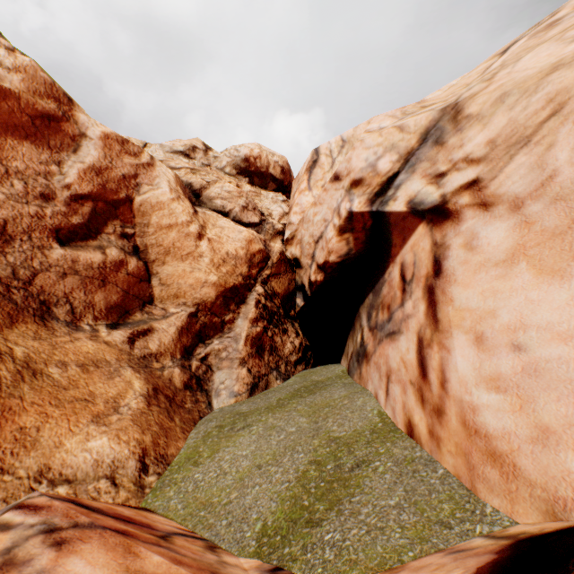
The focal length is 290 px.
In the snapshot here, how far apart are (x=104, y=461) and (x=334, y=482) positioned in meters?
4.01

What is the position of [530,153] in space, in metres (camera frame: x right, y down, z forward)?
(3.13, -1.71, 3.69)

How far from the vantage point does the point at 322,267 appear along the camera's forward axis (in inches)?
353

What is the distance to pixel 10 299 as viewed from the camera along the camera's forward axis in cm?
551

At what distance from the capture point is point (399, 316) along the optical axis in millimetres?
6031

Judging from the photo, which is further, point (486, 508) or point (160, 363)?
point (160, 363)

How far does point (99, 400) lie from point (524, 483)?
6726 millimetres

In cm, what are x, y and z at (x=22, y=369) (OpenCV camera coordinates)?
(-458, 142, 497)

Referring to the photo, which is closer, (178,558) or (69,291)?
(178,558)

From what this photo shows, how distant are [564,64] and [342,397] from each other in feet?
23.2

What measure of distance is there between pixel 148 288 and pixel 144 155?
12.3ft

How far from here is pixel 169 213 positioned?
8.09 meters

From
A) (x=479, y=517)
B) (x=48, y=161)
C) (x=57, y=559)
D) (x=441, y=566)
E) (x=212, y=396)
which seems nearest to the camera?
(x=441, y=566)

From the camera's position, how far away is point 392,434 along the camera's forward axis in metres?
5.25

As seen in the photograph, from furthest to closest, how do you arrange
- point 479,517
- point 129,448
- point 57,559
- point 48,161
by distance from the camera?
point 48,161
point 129,448
point 479,517
point 57,559

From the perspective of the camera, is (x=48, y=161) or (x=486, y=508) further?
(x=48, y=161)

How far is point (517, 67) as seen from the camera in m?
4.99

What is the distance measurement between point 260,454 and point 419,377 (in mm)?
3382

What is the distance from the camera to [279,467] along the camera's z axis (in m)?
5.10

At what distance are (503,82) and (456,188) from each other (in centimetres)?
194

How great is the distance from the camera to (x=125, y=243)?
7.67m

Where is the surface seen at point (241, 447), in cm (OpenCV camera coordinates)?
(-95, 338, 603)

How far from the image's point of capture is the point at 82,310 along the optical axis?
21.8 ft
